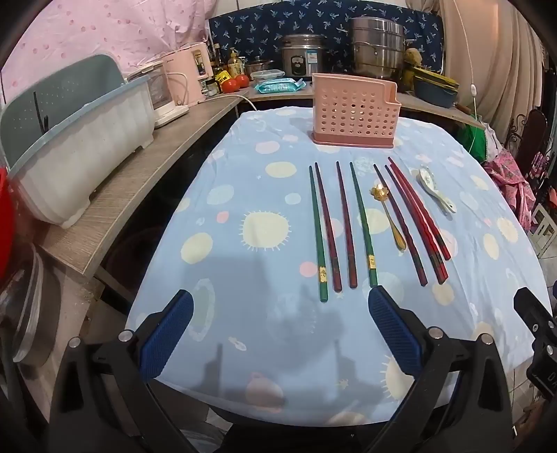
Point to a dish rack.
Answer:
[77, 167]

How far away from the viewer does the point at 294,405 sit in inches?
5.44

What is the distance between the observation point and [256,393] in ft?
0.485

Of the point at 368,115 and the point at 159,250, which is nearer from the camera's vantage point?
the point at 159,250

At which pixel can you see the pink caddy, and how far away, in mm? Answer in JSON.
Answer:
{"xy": [355, 112], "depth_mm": 358}

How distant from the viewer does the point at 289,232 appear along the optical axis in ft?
0.888

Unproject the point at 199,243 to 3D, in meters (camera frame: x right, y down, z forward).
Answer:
(-0.105, 0.023, 0.271)

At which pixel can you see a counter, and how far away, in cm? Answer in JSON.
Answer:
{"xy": [104, 216], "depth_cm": 26.4}

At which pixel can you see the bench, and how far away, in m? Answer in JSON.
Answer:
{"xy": [244, 335], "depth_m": 0.188}

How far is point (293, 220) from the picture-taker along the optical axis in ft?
0.930

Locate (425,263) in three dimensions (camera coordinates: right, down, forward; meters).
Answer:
(0.181, 0.047, 0.217)

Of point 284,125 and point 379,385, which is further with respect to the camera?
point 284,125

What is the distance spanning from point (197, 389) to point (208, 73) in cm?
88.5

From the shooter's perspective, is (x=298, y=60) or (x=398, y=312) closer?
(x=398, y=312)

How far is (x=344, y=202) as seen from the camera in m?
0.297

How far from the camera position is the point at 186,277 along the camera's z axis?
0.777ft

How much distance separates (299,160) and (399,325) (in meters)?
0.347

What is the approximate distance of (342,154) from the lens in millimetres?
384

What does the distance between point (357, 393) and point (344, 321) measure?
0.076 m

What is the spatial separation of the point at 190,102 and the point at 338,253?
760 mm

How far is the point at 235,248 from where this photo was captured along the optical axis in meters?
0.260
